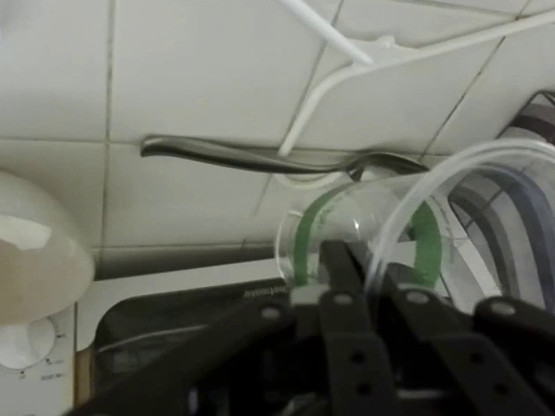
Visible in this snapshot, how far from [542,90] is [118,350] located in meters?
0.346

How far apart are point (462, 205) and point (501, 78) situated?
10.7cm

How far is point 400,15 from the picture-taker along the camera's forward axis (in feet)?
0.942

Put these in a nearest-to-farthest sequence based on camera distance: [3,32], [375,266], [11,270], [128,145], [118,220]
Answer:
[375,266] < [3,32] < [128,145] < [11,270] < [118,220]

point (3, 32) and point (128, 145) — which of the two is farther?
point (128, 145)

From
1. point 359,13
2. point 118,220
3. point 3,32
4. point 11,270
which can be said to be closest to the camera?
point 3,32

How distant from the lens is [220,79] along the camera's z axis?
0.293 metres

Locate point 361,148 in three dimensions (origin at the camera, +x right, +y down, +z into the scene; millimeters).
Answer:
(58, -42, 368)

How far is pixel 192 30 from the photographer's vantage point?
26.6cm

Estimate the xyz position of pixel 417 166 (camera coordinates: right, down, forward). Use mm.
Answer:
(99, -29, 375)

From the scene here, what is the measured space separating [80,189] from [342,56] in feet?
0.607

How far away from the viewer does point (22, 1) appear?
9.22 inches

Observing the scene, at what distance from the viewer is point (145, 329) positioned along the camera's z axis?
380 millimetres

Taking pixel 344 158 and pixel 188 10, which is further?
pixel 344 158

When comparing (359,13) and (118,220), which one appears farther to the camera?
(118,220)

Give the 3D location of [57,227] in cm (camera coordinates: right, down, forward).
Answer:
(-11.9, 1.0, 27.6)

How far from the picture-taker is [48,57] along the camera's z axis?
0.259m

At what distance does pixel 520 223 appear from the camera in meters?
0.360

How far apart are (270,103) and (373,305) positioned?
0.201 m

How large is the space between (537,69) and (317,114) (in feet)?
0.479

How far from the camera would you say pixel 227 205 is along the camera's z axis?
0.383 m

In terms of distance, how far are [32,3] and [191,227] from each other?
7.73 inches

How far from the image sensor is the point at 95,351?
0.359 metres
